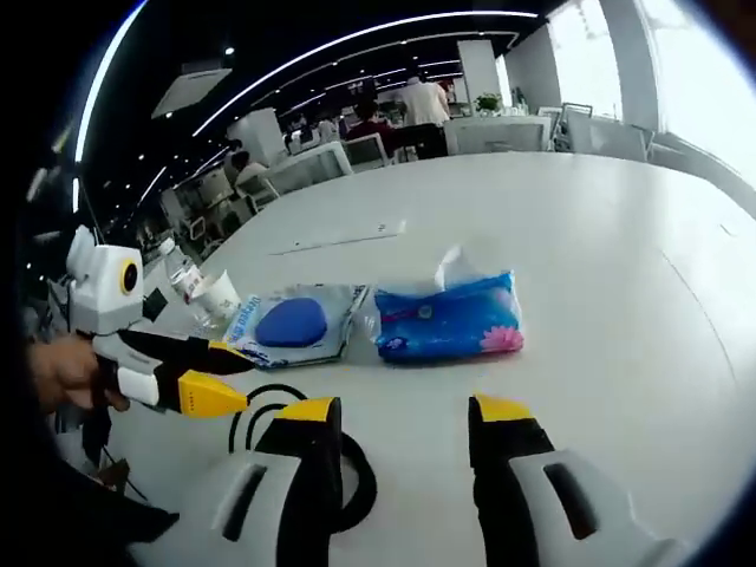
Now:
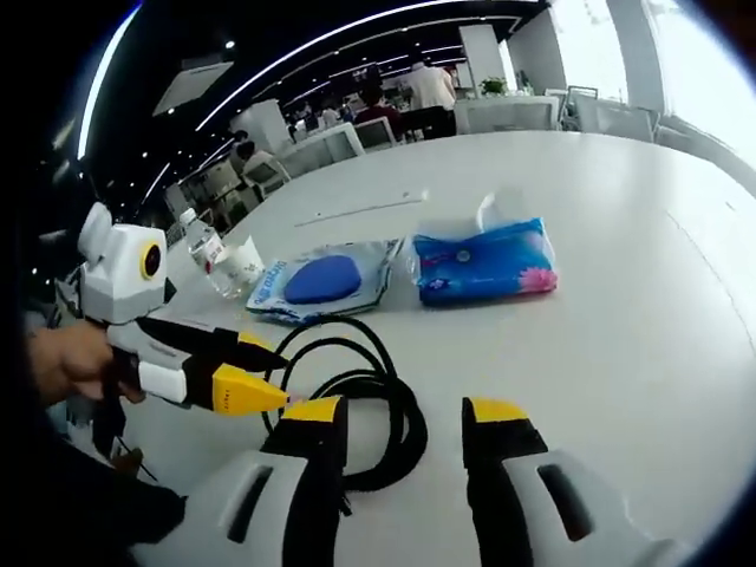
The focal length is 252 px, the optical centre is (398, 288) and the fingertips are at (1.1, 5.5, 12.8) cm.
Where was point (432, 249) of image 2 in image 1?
[393, 305]
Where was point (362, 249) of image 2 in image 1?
[330, 293]
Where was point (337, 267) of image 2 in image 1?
[305, 311]
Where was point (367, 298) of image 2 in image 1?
[329, 350]
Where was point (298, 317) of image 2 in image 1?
[267, 360]
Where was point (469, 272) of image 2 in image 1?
[429, 331]
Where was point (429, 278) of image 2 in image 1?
[389, 335]
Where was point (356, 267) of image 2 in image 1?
[322, 313]
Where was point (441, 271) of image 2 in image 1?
[400, 328]
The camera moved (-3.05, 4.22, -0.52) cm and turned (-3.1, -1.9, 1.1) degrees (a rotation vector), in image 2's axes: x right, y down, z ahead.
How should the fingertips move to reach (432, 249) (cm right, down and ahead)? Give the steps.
Same point in image 1: (393, 305)
Lens distortion: small
Without the rotation = (393, 305) rotated by (3.1, 1.9, -1.1) degrees = (402, 291)
Disparity in y = 291 - 249 = 42 px
Pixels from centre = 291 - 288 = 3 px
Depth = (focal length · move down - pixels from centre · move ahead) / disparity = (252 · 4.22 - 3 · (-0.52)) / 42 = (1063.44 - (-1.56)) / 42 = 1065 / 42 = 25.4 cm
Right of the camera = (x - centre x) · depth / focal length = (432 - 398) · 25.4 / 252 = 3.4 cm
Down from the camera = (y - centre y) · depth / focal length = (249 - 288) · 25.4 / 252 = -3.9 cm
Offset = (right, down, depth) - fingertips = (3.4, -3.9, 25.4) - (1.1, 5.5, 12.8) = (2.3, -9.4, 12.6) cm
If I closed now, would that point be between the fingertips? no
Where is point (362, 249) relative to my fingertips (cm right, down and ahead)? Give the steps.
Same point in image 1: (330, 293)
Lens distortion: small
Without the rotation = (330, 293) rotated by (3.1, 1.9, -1.1) degrees = (339, 281)
Disparity in y = 281 - 249 = 32 px
Pixels from centre = 281 - 288 = -7 px
Depth = (focal length · move down - pixels from centre · move ahead) / disparity = (252 · 4.22 - (-7) · (-0.52)) / 32 = (1063.44 - 3.64) / 32 = 1059.8 / 32 = 33.1 cm
Right of the camera ≈ -4.9 cm
Down from the camera ≈ -5.2 cm
Offset = (right, down, depth) - fingertips = (-4.9, -5.2, 33.1) - (1.1, 5.5, 12.8) = (-6.0, -10.7, 20.3) cm
If I closed now, would that point be between the fingertips? no
